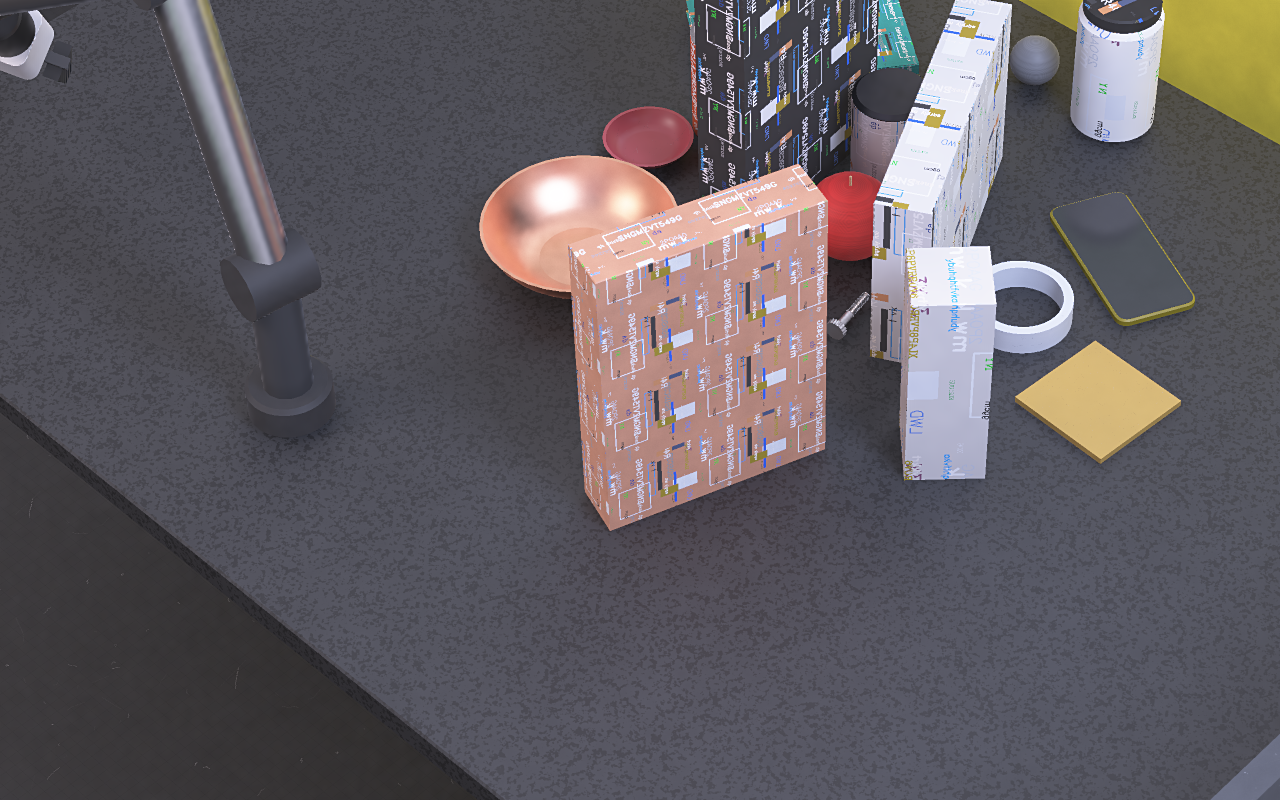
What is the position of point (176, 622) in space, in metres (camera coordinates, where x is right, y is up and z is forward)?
(-0.511, -0.246, 3.502)

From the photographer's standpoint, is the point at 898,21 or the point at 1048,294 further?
the point at 898,21

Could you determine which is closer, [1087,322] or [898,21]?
[1087,322]

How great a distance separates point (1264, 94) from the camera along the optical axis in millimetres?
3159

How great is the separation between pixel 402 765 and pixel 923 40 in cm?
94.0

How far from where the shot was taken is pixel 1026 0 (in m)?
3.347

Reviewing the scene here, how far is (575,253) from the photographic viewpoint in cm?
249.3

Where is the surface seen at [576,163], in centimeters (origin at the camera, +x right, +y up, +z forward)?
(-5.9, 21.9, 294.0)

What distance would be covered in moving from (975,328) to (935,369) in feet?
0.183

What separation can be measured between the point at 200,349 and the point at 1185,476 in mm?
877

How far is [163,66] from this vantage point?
3.122 m

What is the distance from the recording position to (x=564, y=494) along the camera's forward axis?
2709 millimetres

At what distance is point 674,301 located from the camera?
8.279 ft

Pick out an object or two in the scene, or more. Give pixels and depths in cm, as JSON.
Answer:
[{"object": "phone", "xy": [1122, 259], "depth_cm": 287.5}]

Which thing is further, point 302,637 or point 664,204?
point 664,204

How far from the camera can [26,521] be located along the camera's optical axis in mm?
3615

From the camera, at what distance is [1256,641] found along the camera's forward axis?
2571 millimetres

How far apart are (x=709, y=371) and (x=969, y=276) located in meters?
0.225
